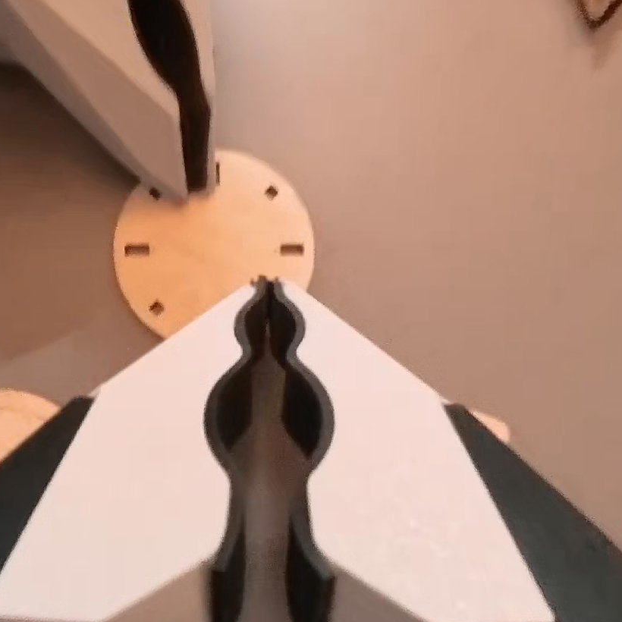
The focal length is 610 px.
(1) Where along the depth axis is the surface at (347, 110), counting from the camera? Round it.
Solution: 17 centimetres
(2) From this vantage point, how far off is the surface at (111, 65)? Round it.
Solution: 12 centimetres
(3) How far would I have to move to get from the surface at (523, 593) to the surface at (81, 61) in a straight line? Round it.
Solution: 12 centimetres
